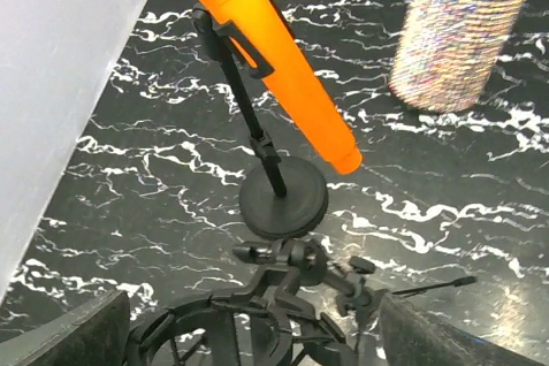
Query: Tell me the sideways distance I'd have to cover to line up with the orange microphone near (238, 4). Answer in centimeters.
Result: 1.2 cm to the left
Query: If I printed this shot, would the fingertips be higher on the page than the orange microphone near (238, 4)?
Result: no
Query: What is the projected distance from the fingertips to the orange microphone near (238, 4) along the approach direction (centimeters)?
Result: 21.2 cm
